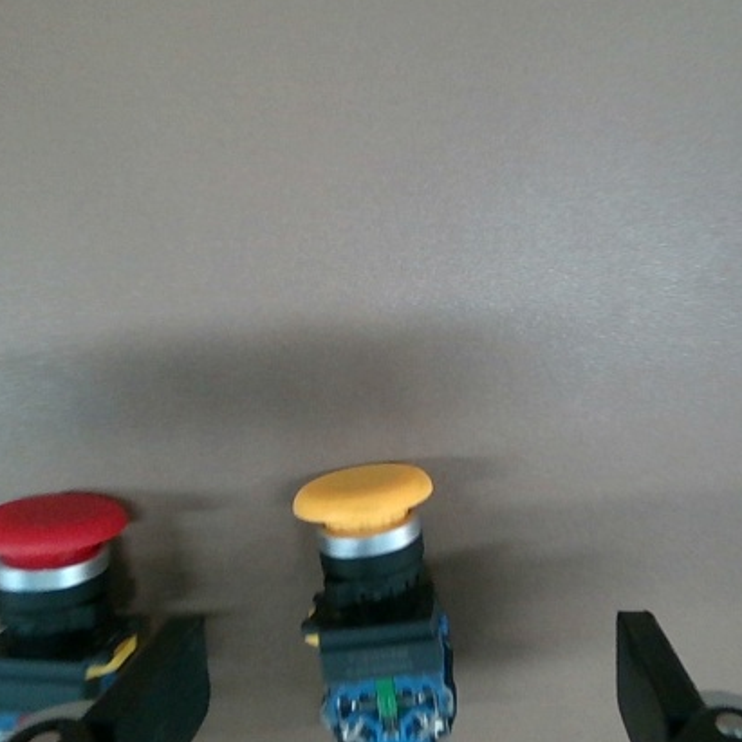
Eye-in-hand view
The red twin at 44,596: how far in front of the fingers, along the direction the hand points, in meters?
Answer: Roughly 0.03 meters ahead of the tips.
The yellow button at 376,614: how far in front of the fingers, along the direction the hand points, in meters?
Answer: Roughly 0.03 meters ahead of the tips.
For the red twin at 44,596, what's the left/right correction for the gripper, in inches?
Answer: Roughly 4 inches left.
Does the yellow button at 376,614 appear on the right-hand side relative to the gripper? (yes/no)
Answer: No.
